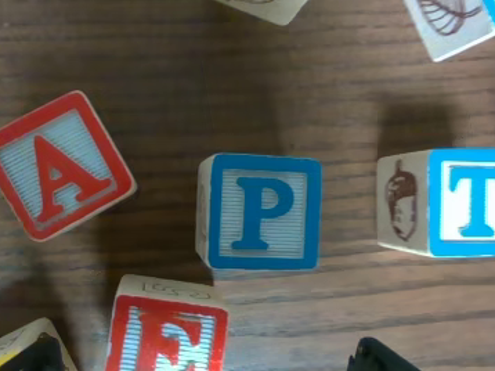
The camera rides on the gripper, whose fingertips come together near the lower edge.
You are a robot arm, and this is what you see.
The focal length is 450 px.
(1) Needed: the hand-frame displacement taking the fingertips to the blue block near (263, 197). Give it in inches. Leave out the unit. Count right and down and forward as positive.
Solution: (+0.6, -0.9, +1.4)
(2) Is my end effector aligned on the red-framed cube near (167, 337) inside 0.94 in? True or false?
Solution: True.
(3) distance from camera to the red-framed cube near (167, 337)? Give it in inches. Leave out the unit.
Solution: 4.5
